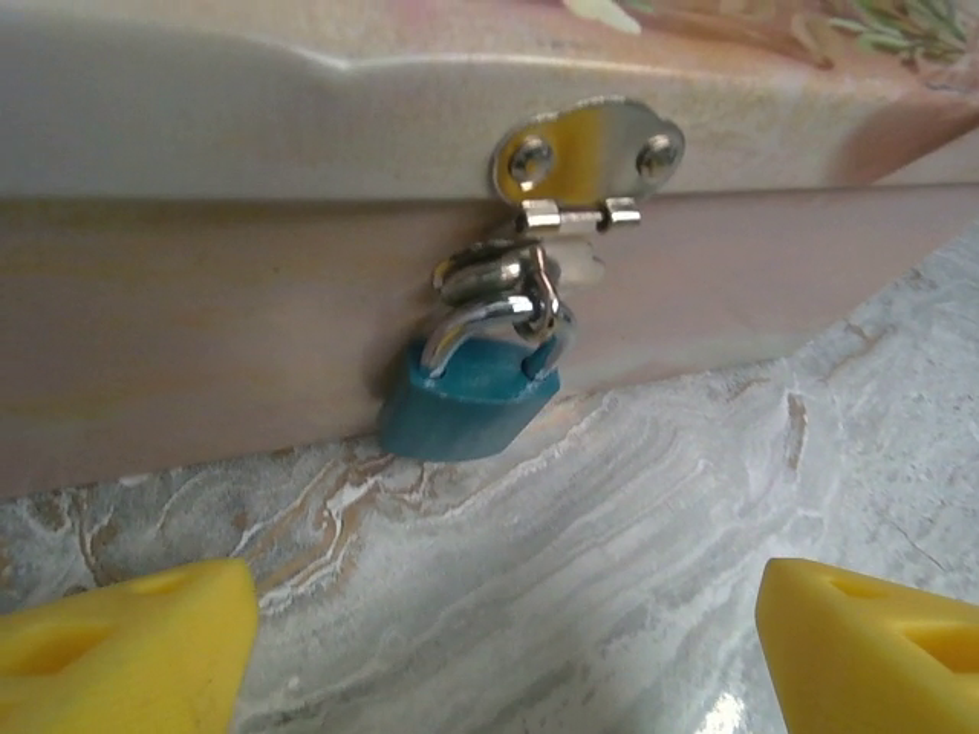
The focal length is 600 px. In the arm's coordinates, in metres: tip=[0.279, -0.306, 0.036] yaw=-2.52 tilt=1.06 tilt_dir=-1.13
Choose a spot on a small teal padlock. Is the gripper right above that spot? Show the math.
Small teal padlock: at (467, 412)
Spot straight below the gripper: (472, 618)
Gap right in the image ≈ -0.009 m
Gap up in the image ≈ 0.025 m
Image right, in the arm's axes = (cos(yaw), sin(yaw)) = (cos(-2.52), sin(-2.52)) = (-0.813, -0.582)
Image up, in the arm's axes = (-sin(yaw), cos(yaw)) = (0.582, -0.813)
Move = gap right * image right + gap up * image up = -0.009 * (-0.813, -0.582) + 0.025 * (0.582, -0.813) = (0.022, -0.015) m
Target = tip + move = (0.279, -0.306) + (0.022, -0.015) = (0.301, -0.321) m
Length of the move = sqrt(0.022^2 + (-0.015)^2) = 0.027 m
Lined up (within 0.02 m)? 0.027 >= 0.02, so no
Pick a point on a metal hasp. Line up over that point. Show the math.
Metal hasp: at (589, 153)
Spot straight below the gripper: (472, 618)
Gap right in the image ≈ -0.008 m, after correcting for the viewing angle (in raw pixels, the point is right of the landing spot)
Gap up in the image ≈ 0.032 m
Image right, in the arm's axes = (cos(yaw), sin(yaw)) = (cos(-2.52), sin(-2.52)) = (-0.813, -0.582)
Image up, in the arm's axes = (-sin(yaw), cos(yaw)) = (0.582, -0.813)
Move = gap right * image right + gap up * image up = -0.008 * (-0.813, -0.582) + 0.032 * (0.582, -0.813) = (0.025, -0.021) m
Target = tip + move = (0.279, -0.306) + (0.025, -0.021) = (0.304, -0.327) m
Length of the move = sqrt(0.025^2 + (-0.021)^2) = 0.033 m
Already lined up (within 0.02 m)? 0.033 >= 0.02, so no
